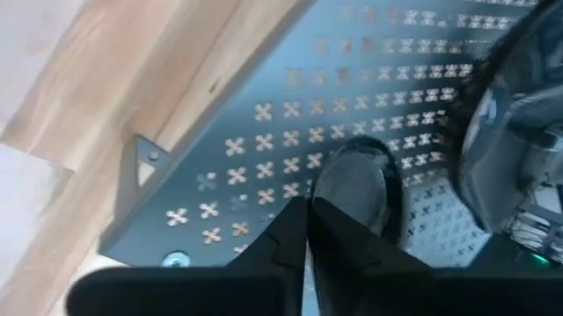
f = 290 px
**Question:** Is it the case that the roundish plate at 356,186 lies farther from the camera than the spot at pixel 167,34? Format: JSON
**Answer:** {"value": false}

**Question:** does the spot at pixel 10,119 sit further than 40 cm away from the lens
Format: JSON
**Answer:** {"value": false}

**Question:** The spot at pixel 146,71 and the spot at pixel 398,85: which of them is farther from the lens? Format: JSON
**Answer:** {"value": "spot at pixel 146,71"}

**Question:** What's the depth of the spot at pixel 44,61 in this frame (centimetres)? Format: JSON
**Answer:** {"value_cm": 17.4}

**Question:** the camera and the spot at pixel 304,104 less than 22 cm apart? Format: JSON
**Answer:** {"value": true}

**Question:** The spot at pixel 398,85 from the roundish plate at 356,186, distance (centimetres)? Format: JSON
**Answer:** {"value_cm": 5.0}

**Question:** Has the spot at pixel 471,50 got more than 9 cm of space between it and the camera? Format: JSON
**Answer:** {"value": true}

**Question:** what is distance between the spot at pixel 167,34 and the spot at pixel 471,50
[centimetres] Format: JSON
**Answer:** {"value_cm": 18.9}

